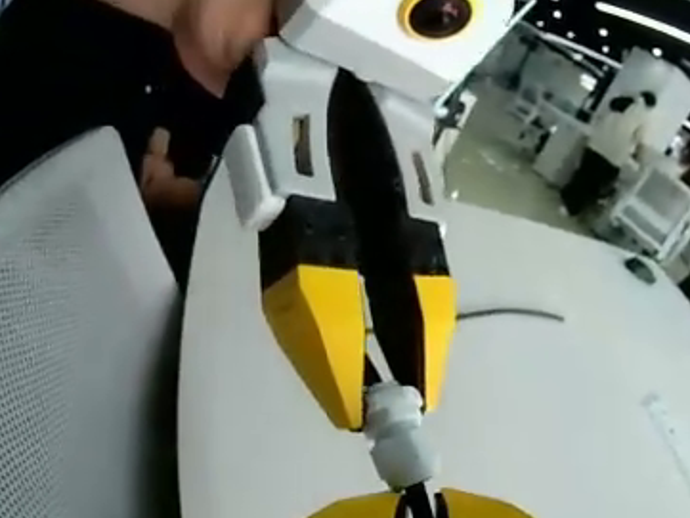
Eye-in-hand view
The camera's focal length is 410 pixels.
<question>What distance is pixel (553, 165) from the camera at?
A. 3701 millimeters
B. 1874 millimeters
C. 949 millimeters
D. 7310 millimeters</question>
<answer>A</answer>
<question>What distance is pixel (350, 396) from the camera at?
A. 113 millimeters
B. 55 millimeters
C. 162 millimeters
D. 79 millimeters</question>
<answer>A</answer>
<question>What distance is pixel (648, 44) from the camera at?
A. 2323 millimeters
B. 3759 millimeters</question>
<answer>B</answer>
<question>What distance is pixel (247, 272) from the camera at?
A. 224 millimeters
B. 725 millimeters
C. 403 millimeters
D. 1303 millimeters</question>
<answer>C</answer>
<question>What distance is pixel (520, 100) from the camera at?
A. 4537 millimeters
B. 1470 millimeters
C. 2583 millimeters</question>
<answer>A</answer>
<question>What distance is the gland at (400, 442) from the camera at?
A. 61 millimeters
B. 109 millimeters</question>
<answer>B</answer>
